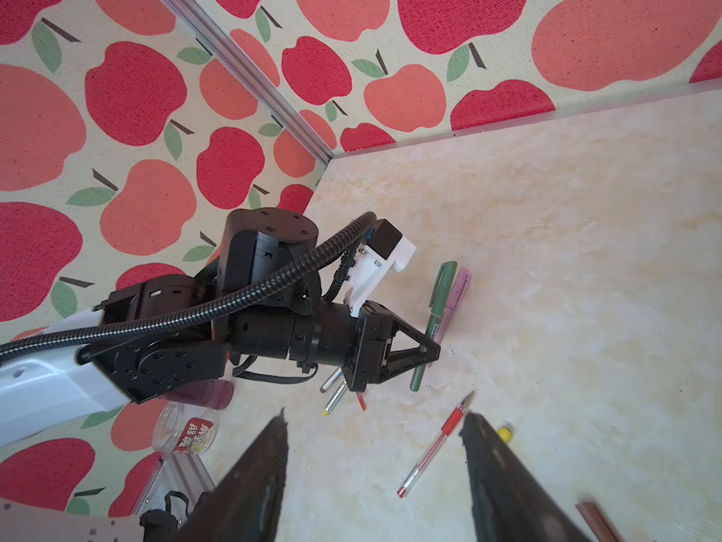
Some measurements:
Which direction in the camera image, right or left, would you advise sending the gripper so it ends up farther from the dark green pen near [447, 269]?
A. right
B. left
B.
If the camera image were accidentally flipped horizontally twice, which side of the gripper would the red pen near [453, 420] be on, left or right?
A. right
B. left
A.
